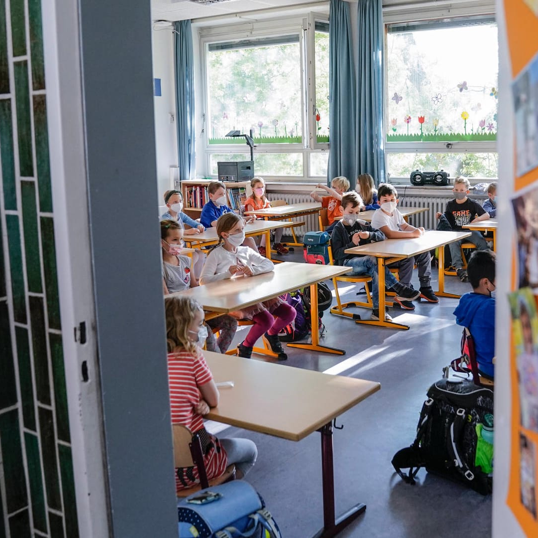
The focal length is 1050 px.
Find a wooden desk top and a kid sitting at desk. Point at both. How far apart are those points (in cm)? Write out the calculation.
Wooden desk top: at (282, 396), depth ~ 398.7 cm
Kid sitting at desk: at (197, 394), depth ~ 389.9 cm
Gap in the image plane ~ 31.0 cm
Depth gap = 398.7 - 389.9 = 8.8 cm
Straight-line distance = sqrt(gap in the image plane**2 + depth gap**2) = sqrt(31.0**2 + 8.8**2) = 32.2 cm
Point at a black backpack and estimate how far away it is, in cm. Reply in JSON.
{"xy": [452, 436], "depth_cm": 457.1}
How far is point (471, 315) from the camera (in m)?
4.875
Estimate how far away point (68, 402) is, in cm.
299.3
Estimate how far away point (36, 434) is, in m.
3.082
